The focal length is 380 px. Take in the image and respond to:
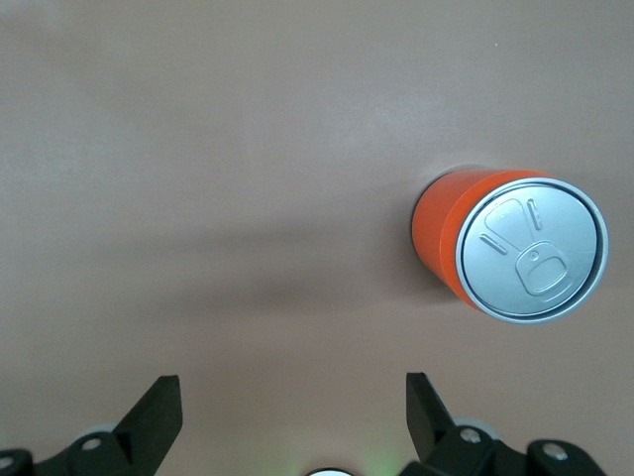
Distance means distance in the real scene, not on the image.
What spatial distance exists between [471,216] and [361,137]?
0.247m

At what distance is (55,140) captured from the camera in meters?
0.619

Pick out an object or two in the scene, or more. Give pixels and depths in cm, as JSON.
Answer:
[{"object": "orange can", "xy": [510, 254], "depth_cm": 41.8}]

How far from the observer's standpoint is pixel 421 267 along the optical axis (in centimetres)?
63.2

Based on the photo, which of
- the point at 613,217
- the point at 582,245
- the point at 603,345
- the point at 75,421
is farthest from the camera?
the point at 75,421

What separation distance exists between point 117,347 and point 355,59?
2.085ft

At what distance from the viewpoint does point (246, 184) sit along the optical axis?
0.619m

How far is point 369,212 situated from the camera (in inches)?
24.34

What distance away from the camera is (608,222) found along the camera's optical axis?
60.2 centimetres

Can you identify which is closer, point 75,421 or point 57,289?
point 57,289

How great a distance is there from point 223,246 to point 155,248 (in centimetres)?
11.8

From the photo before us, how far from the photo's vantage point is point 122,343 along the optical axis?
683 mm

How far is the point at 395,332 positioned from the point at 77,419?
2.030 ft

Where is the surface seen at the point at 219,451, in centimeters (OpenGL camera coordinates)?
(-18.8, -39.9, -71.5)

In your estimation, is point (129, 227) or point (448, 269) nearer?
point (448, 269)

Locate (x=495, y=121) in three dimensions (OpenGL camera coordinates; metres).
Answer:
(0.269, 0.180, -0.582)

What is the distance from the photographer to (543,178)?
0.402 metres

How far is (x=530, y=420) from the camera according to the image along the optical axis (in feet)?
2.205
